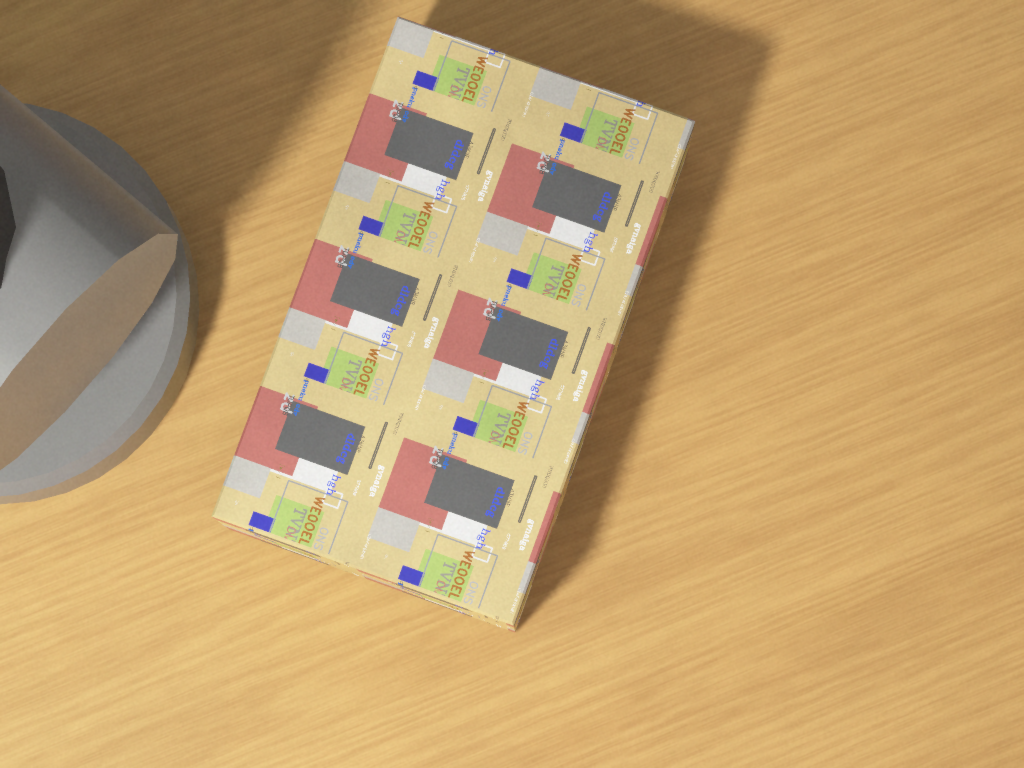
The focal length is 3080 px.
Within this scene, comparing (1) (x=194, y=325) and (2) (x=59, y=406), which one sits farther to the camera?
(1) (x=194, y=325)

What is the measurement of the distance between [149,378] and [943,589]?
272mm

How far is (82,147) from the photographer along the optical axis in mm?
1011

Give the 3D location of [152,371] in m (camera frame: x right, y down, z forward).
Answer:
(-0.117, -0.004, 1.002)

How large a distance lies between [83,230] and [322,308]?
130 millimetres

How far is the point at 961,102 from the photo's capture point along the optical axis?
1.045 metres

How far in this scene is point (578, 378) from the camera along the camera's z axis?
3.208 feet

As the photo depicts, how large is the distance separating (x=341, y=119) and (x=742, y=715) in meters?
0.242

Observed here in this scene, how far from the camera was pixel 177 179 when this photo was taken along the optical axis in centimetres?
104.5

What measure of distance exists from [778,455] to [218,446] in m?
0.188

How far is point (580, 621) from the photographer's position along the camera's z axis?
3.364 feet

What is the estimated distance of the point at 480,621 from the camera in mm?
1026

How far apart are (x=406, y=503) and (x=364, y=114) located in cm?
12.6

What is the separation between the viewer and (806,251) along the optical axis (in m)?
1.040

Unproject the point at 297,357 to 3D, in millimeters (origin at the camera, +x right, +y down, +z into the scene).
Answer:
(-68, -8, 980)

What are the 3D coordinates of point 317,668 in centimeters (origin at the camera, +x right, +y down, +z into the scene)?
(-6.5, 9.5, 102.4)

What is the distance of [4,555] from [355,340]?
0.148m

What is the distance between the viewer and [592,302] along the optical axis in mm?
981

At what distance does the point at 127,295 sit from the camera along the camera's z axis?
90.8cm
